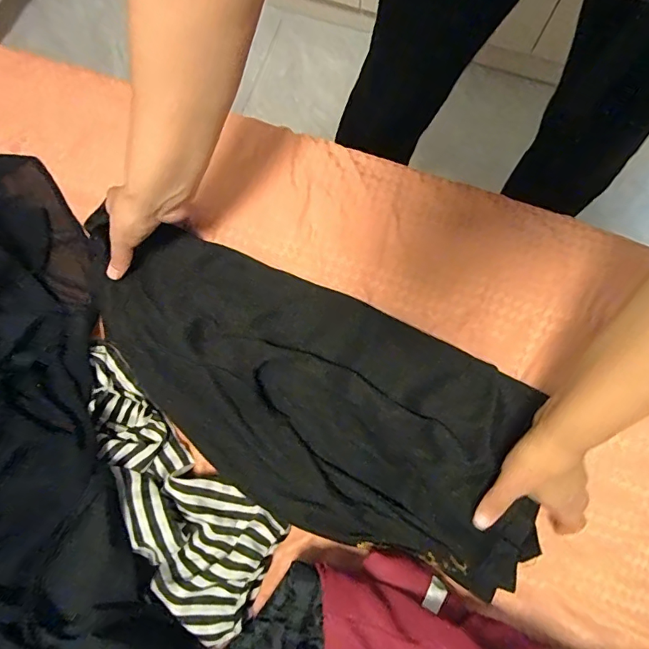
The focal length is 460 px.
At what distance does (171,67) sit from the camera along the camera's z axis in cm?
34.2

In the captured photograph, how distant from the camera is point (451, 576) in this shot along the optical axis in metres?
0.470

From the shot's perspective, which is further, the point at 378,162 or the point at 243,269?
the point at 378,162

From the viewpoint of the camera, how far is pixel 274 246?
555mm

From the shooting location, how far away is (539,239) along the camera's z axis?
21.11 inches

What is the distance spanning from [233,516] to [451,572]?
0.230m

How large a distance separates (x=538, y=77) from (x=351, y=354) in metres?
0.929

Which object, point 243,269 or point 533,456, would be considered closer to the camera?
point 533,456

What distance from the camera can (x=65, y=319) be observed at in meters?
0.527

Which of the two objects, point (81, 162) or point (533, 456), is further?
point (81, 162)

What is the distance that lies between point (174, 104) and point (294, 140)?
24.1cm

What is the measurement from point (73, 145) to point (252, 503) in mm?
495

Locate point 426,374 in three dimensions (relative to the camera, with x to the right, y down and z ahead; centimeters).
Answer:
(10.9, 5.4, 49.2)

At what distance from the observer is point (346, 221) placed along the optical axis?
54.9 cm

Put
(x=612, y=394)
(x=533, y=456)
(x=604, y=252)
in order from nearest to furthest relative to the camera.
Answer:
(x=612, y=394) < (x=533, y=456) < (x=604, y=252)

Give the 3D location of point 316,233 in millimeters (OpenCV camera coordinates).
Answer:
(-9, -108, 549)

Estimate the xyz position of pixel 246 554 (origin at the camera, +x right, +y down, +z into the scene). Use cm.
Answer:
(-7.8, 22.9, 46.0)

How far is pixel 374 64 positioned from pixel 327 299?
13.58 inches

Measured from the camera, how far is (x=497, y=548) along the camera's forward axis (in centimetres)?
45.8

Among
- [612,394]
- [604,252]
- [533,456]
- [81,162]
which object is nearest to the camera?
[612,394]

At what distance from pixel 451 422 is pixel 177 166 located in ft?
1.192

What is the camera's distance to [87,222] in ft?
1.774

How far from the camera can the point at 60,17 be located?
1.226 metres
